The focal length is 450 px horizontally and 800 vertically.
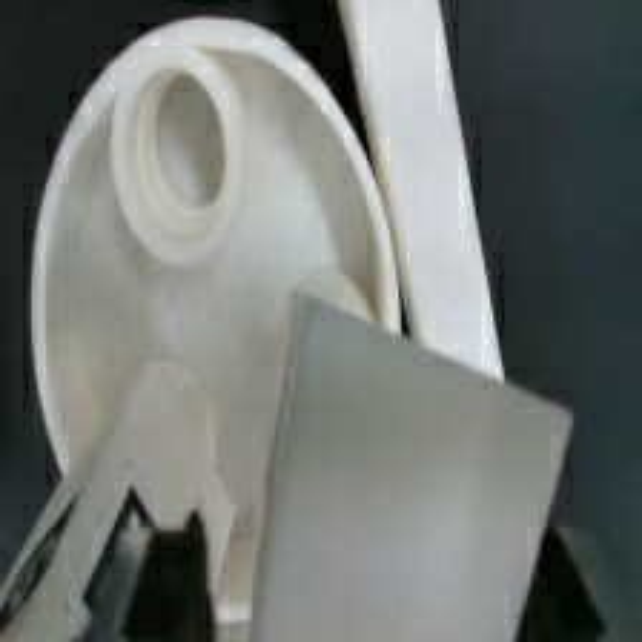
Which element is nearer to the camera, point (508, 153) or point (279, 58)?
point (279, 58)

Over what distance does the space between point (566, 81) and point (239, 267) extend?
0.112 meters

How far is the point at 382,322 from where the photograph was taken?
0.135 meters

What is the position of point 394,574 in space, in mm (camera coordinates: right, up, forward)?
(11, -23, 72)

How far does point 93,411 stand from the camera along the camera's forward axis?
143mm

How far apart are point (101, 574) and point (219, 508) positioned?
3.8 cm

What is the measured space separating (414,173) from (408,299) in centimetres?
2.1

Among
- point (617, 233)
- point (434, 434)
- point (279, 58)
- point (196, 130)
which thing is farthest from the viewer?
point (617, 233)

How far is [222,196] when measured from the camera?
4.90 inches

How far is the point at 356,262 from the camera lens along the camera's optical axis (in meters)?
0.143

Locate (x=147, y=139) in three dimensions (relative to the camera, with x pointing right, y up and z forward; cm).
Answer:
(-5.0, 2.8, 12.8)

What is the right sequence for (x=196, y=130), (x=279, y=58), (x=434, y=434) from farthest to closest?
(x=196, y=130)
(x=279, y=58)
(x=434, y=434)

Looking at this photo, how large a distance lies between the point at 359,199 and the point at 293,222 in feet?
0.071

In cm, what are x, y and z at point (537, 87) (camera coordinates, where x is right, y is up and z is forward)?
(6.9, 4.2, 14.9)

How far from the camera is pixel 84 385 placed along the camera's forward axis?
0.465ft

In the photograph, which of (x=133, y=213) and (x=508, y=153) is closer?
(x=133, y=213)

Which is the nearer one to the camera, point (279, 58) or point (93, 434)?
point (279, 58)

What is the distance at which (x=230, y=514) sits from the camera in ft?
0.443

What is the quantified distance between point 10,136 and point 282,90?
0.285ft

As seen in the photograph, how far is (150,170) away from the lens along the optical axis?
12.9cm

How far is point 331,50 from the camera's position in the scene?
141mm

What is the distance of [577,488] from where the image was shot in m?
0.181

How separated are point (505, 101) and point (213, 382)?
11.0 centimetres
